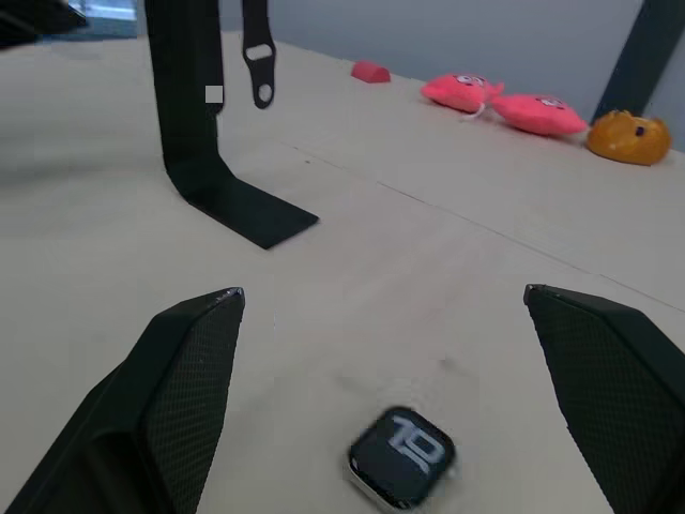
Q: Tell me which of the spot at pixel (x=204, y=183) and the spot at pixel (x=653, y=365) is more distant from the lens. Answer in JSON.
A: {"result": "spot at pixel (x=204, y=183)"}
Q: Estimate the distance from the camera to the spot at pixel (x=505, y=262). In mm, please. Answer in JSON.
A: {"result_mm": 291}
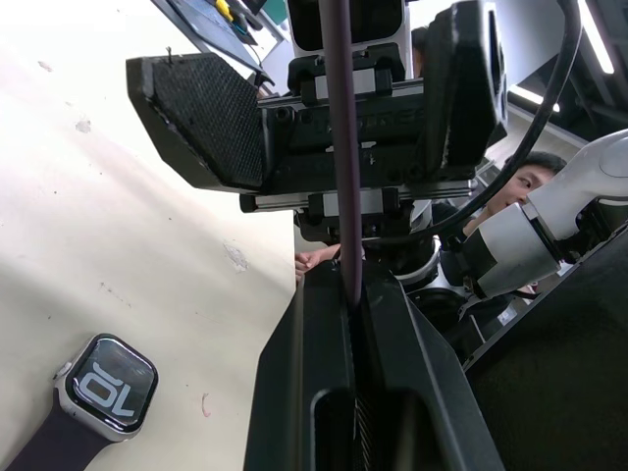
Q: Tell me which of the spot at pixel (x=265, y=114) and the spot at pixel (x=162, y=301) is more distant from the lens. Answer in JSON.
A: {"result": "spot at pixel (x=162, y=301)"}
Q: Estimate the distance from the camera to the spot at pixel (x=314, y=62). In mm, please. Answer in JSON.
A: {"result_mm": 139}
